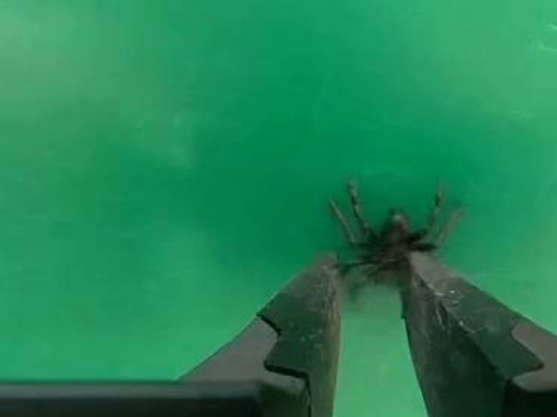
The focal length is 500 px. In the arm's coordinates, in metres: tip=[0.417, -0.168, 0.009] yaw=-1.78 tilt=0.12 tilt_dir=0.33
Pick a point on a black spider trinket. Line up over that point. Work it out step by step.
Black spider trinket: pixel (388, 242)
Where the gripper would land: (386, 277)
Gap right in the picture ≈ 0.000 m
Gap up in the picture ≈ 0.009 m
Picture right, in the arm's axes = (cos(yaw), sin(yaw)) = (cos(-1.78), sin(-1.78)) = (-0.208, -0.978)
Picture up, in the arm's axes = (-sin(yaw), cos(yaw)) = (0.978, -0.208)
Move = gap right × picture right + gap up × picture up = 0.000 × (-0.208, -0.978) + 0.009 × (0.978, -0.208) = (0.009, -0.002) m
New position = tip + move = (0.417, -0.168) + (0.009, -0.002) = (0.426, -0.170) m
Distance to move = √(0.009² + (-0.002)²) = 0.009 m
Already lined up (within 0.02 m)? 0.009 < 0.02, so yes
